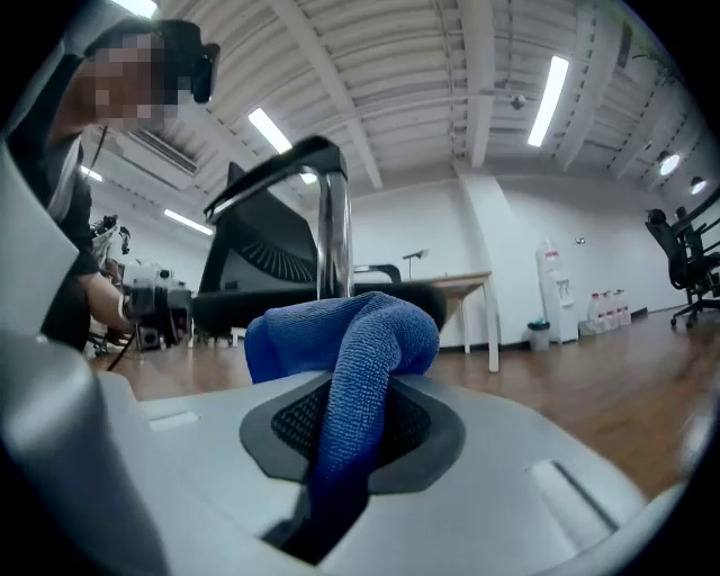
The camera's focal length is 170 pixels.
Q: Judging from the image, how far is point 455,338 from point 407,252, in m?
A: The Euclidean distance from point 455,338 to point 407,252 measures 1.32m.
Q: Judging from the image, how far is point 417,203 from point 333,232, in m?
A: The Euclidean distance from point 417,203 to point 333,232 measures 2.79m.
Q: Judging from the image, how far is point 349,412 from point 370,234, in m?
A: The Euclidean distance from point 349,412 to point 370,234 measures 2.70m.
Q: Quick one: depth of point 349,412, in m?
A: From the look of it, point 349,412 is 0.07m from the camera.
